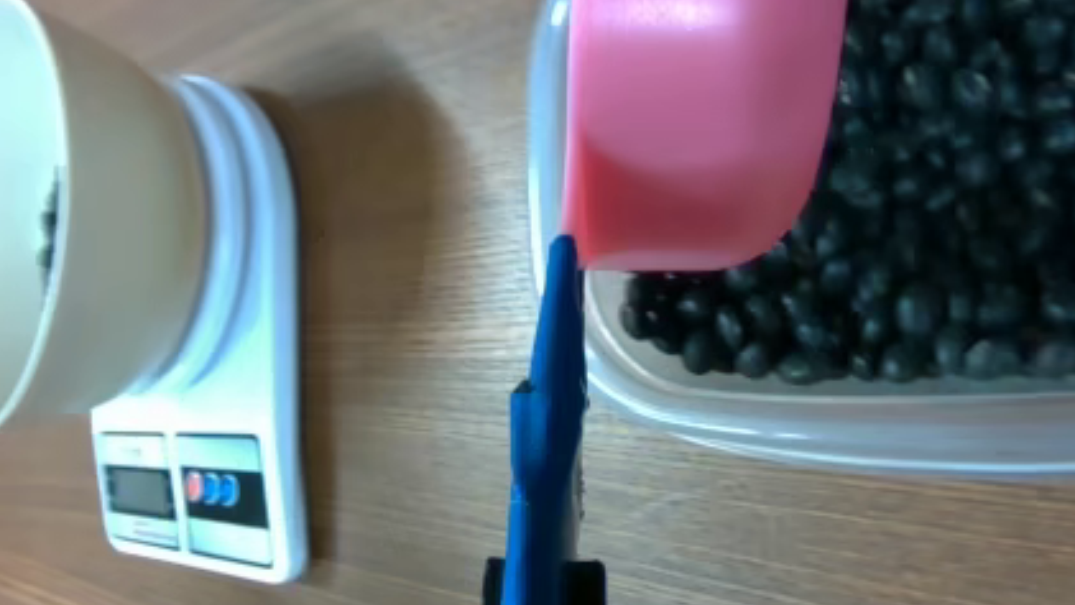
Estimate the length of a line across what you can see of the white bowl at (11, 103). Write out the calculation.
Actual size: about 13.3 cm
Opposite edges: (51, 19), (51, 412)
Size in pixels = 412 - 19 = 393 px
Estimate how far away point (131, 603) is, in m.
0.437
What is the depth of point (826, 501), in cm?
21.5
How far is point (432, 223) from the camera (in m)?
0.303
